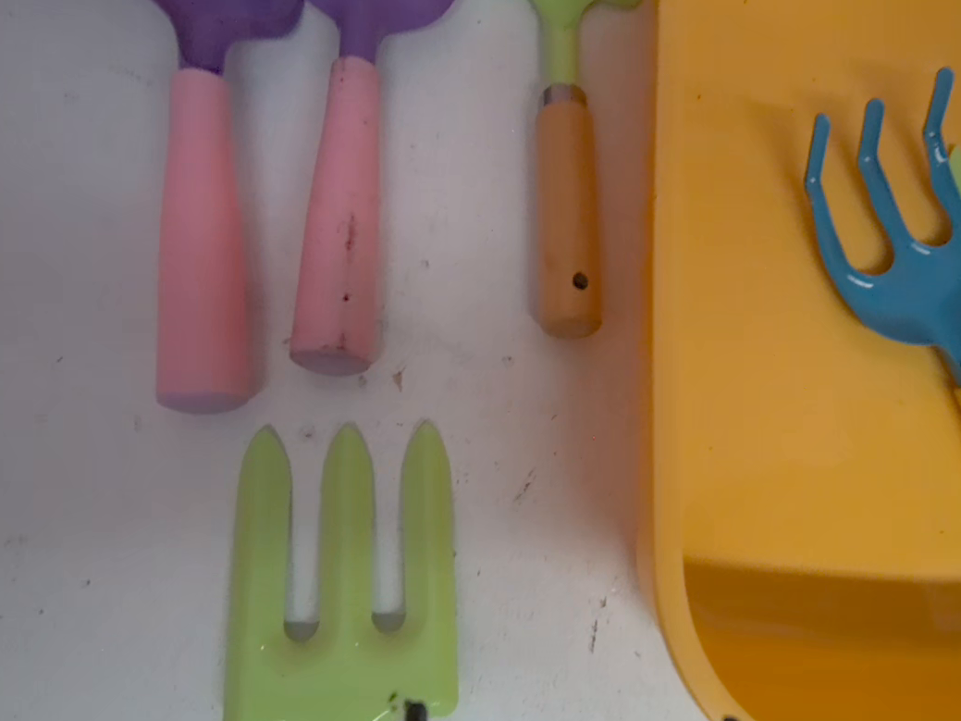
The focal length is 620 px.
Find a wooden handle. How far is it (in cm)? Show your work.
Position in the image: (569, 257)
Opposite edges: (569, 85), (569, 337)
Apparent size = 337 - 85 = 252 px
Real size ≈ 9.0 cm
Distance from the camera = focal length · real size / apparent size = 620 · 9.0 / 252 = 22.1 cm
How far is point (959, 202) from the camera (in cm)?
26.4
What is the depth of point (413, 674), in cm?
19.9
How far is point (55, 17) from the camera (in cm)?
22.0
